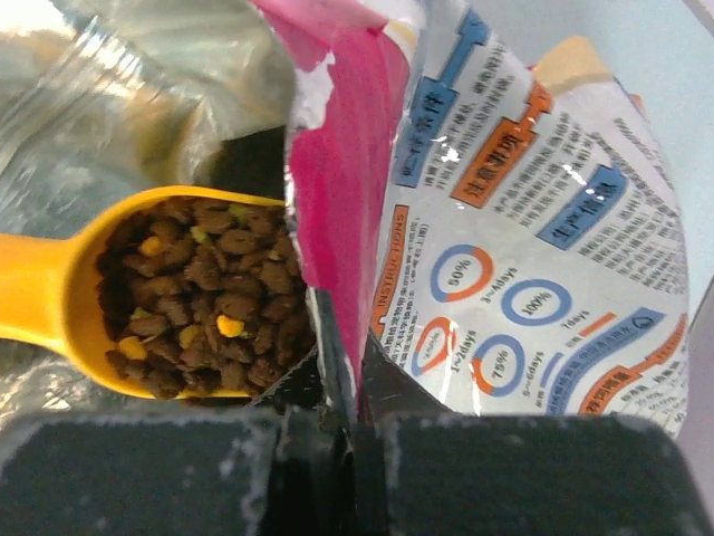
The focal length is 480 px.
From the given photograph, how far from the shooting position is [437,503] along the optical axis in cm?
3.1

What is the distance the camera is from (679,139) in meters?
0.42

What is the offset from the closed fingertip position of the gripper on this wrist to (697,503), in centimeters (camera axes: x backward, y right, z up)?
(11.8, 2.6, 0.3)

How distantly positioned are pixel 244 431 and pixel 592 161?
17.6 centimetres

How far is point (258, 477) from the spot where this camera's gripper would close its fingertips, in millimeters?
117

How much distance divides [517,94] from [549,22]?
9.60 inches

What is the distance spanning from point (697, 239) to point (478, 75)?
0.39 metres

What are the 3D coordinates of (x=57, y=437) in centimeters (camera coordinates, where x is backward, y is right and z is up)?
(-3.3, -2.1, -1.2)

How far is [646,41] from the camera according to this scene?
39.0cm

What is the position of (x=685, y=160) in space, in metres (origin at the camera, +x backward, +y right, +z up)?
(-0.422, 0.287, 0.094)

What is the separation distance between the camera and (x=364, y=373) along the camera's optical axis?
95 millimetres

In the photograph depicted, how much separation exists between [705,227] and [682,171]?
2.44 inches

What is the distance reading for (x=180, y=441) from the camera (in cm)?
3.3

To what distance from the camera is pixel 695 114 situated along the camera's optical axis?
1.379ft

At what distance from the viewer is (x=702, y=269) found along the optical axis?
445mm

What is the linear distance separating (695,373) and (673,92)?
0.28 m

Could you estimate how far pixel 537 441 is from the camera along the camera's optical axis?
0.03 metres

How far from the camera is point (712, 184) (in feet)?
1.44

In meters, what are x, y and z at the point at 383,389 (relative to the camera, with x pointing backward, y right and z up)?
(-0.089, 0.005, -0.022)
